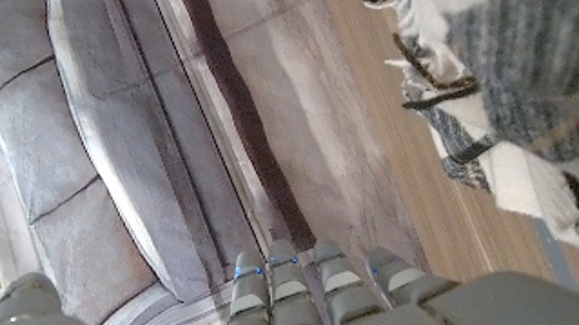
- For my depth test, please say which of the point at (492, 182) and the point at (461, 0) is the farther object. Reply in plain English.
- Comparing how far the point at (492, 182) and the point at (461, 0) are from the camera, the farther is the point at (492, 182).
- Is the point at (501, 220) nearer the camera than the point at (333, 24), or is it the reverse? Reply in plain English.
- Out of the point at (501, 220) and the point at (333, 24), closest to the camera is the point at (501, 220).
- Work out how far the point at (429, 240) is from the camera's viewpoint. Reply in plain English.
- The distance from the camera to the point at (429, 240) comes out to 49.6 cm.
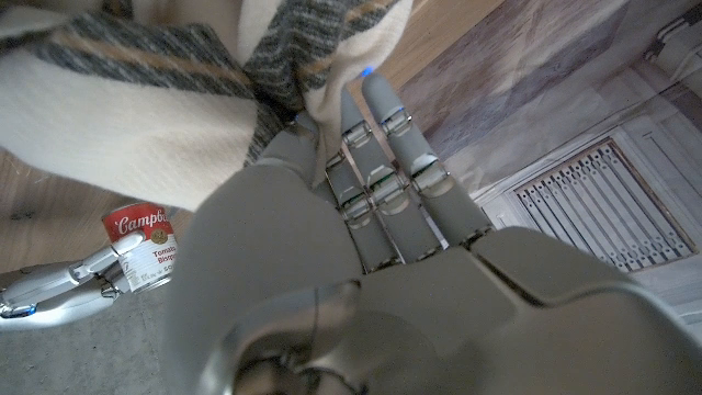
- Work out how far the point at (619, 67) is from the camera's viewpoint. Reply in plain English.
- The distance from the camera to the point at (619, 67) comes out to 36.9 cm.
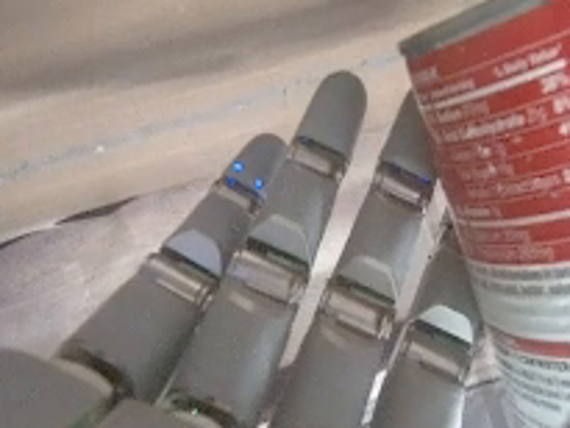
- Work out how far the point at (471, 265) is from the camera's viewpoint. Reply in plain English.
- The distance from the camera to the point at (471, 265) comes out to 12.1 cm.
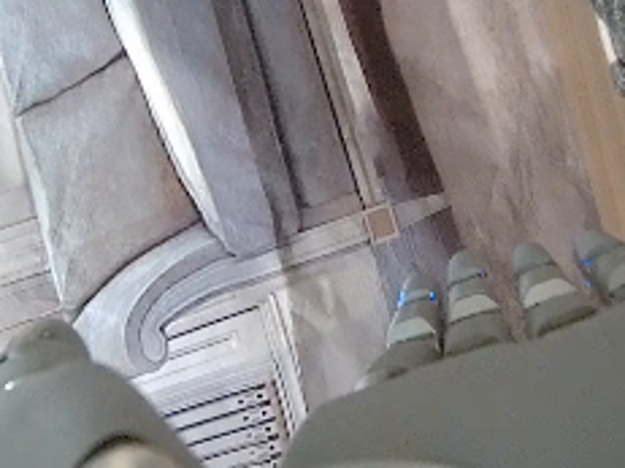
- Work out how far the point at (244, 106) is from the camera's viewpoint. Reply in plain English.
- The distance from the camera to the point at (244, 106) comes out to 52.2 cm.
